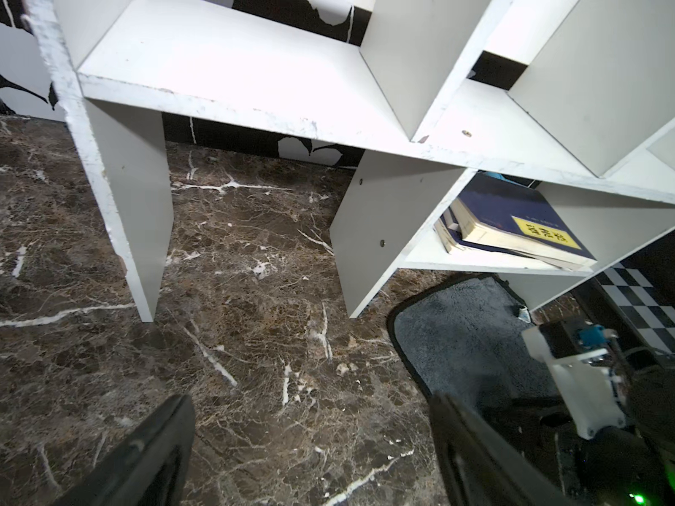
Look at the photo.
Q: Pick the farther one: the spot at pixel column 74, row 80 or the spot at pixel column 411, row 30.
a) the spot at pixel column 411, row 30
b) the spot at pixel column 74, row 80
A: a
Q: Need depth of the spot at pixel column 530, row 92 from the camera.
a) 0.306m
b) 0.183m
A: a
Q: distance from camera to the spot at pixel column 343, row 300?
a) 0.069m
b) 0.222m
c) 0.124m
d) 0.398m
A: d
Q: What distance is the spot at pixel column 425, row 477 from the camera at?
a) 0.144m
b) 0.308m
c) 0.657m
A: b
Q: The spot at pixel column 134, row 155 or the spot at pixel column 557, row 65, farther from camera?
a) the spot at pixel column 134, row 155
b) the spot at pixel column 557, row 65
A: b
